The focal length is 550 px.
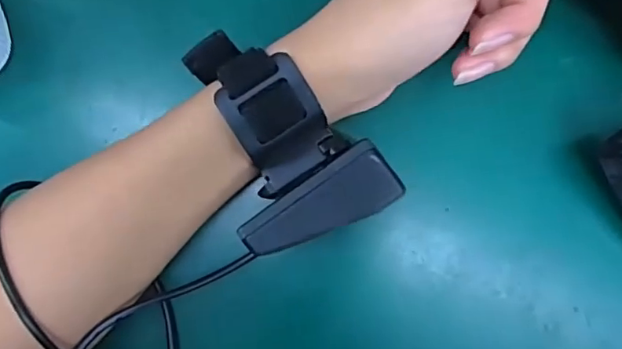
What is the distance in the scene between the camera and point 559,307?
0.30m

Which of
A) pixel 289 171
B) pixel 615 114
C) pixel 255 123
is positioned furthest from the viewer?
pixel 615 114

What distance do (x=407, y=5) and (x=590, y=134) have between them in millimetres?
141

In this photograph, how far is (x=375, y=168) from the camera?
0.760 ft

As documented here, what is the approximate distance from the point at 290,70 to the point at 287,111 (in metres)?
0.02

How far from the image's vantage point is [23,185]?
228 millimetres

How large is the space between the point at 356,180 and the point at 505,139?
107mm

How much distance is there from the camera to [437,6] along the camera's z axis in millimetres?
199

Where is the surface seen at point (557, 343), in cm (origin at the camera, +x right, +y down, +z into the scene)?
(12.4, 8.5, 29.4)

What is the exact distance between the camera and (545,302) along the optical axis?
0.976 ft

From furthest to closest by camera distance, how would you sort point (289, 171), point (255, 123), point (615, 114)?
1. point (615, 114)
2. point (289, 171)
3. point (255, 123)

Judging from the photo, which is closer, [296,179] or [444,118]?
[296,179]

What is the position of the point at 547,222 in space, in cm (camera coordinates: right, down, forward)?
(12.2, 2.4, 29.8)

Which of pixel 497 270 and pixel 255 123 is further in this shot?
pixel 497 270

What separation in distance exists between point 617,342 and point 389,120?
15.7cm

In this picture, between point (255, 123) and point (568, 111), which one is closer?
point (255, 123)

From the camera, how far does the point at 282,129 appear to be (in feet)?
0.70

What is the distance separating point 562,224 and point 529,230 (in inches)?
0.63

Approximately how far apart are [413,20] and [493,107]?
11.1cm

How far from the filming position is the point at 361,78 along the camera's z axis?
0.22m

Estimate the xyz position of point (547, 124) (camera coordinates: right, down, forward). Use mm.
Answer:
(120, -26, 290)

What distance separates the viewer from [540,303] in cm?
29.8

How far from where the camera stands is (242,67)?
8.40 inches
